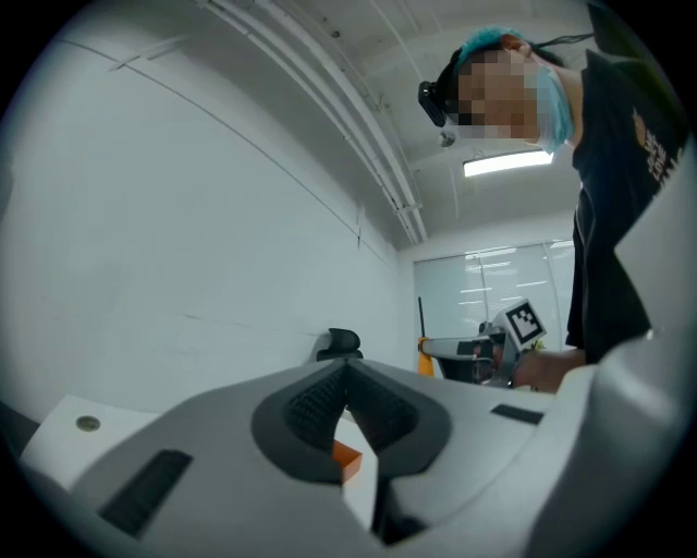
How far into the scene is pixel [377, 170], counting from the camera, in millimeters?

About 1558 mm.

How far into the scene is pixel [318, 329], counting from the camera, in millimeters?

About 1159 mm.

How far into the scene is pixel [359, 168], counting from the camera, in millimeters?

About 2194 mm.

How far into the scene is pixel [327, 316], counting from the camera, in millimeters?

About 1252 mm.

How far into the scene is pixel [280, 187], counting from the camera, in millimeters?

About 1015 mm.

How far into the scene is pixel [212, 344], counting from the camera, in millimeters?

About 595 mm.

